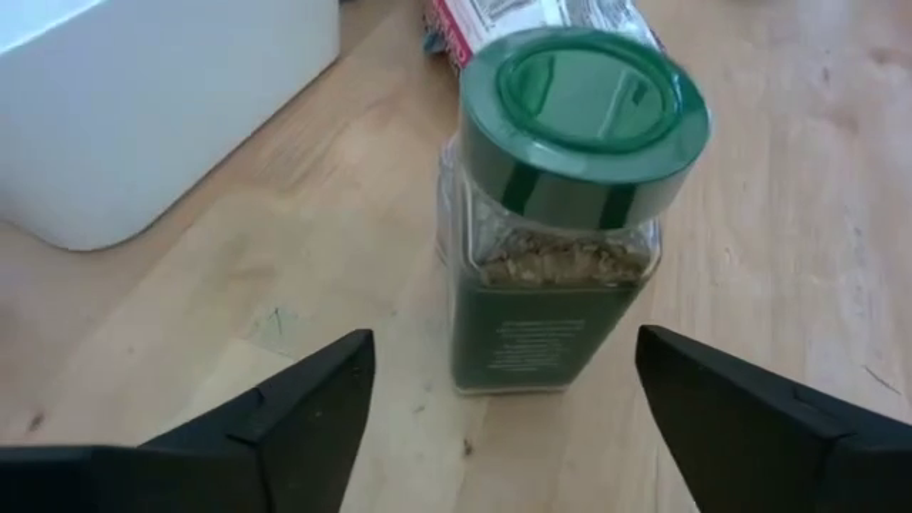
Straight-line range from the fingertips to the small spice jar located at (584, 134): 0.05 m.
